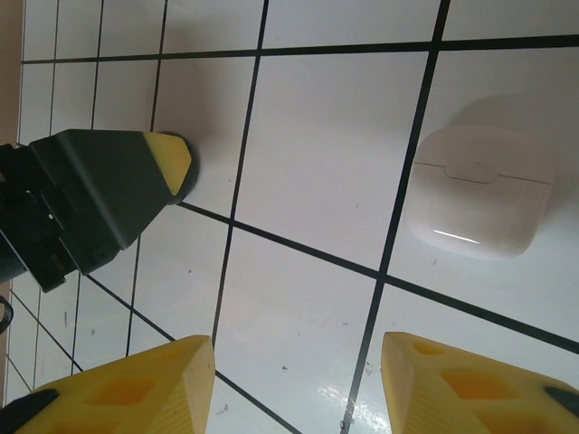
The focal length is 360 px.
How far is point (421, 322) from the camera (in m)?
0.152
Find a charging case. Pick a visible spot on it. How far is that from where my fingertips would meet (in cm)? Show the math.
Where the fingertips would meet: at (297, 352), depth: about 9.3 cm
Charging case: at (481, 180), depth: about 12.8 cm
Forward = object depth - fingertip depth = 12.8 - 9.3 = 3.5 cm
Right of the fingertips: about 6.7 cm
Down from the fingertips: about -4.9 cm
Distance = sqrt(forward^2 + right^2 + down^2) = sqrt(3.5^2 + 6.7^2 + (-4.9)^2) = 9.0 cm
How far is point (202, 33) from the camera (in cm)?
23.2
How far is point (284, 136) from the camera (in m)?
0.194
